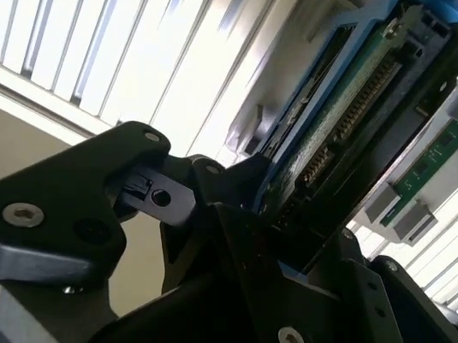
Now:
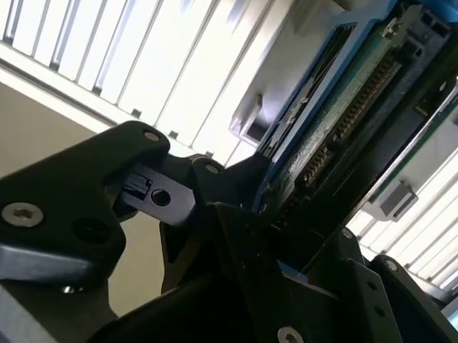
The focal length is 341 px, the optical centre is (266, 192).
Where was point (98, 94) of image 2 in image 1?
[76, 105]
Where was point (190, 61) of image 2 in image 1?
[180, 68]
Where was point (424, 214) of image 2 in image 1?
[441, 235]
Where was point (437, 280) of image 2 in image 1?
[454, 304]
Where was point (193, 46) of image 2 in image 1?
[184, 52]
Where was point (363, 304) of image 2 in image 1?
on the gripper
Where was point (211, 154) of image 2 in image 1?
hidden
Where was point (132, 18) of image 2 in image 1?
[113, 20]
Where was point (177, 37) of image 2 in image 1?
[165, 41]
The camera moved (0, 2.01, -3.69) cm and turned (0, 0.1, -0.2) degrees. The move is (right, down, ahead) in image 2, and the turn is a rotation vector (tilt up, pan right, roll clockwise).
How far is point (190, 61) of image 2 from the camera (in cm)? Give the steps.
Same point in image 1: (180, 68)
Lens distortion: small
With the camera's turn undone = (180, 68) rotated by (0, -0.1, 0.2) degrees = (180, 68)
Parallax in x = 180 − 190 = -10 px
Pixels from centre = 180 − 266 = -86 px
Depth = (focal length × move right − pixels from centre × move ahead) ÷ parallax = (341 × 0 − (-86) × (-3.69)) ÷ (-10) = (0 − 317.34) ÷ (-10) = -317.34 ÷ (-10) = 31.7 cm
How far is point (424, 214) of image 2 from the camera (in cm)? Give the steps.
Same point in image 1: (441, 235)
Lens distortion: small
With the camera's turn undone = (441, 235) rotated by (0, -0.1, 0.2) degrees = (440, 236)
Parallax in y = 236 − 214 = 22 px
Pixels from centre = 236 − 192 = 44 px
Depth = (focal length × move down − pixels from centre × move ahead) ÷ parallax = (341 × 2.01 − 44 × (-3.69)) ÷ 22 = (685.41 − (-162.36)) ÷ 22 = 847.77 ÷ 22 = 38.5 cm
